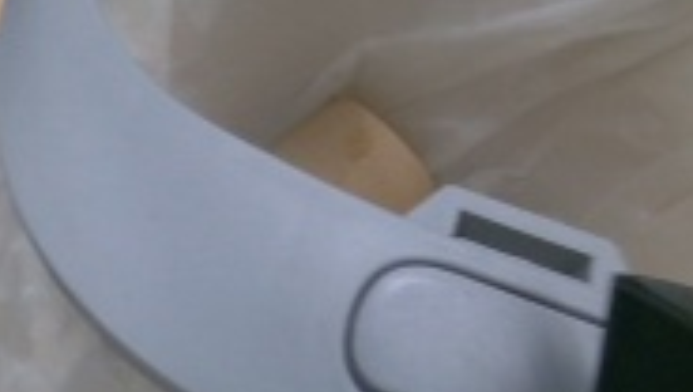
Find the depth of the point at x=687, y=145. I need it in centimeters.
27 cm
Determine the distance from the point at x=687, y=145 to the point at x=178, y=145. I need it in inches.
8 in
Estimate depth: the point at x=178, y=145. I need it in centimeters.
12 cm
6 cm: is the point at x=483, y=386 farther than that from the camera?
yes
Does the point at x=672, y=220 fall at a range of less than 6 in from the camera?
no
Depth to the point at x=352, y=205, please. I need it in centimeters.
11 cm
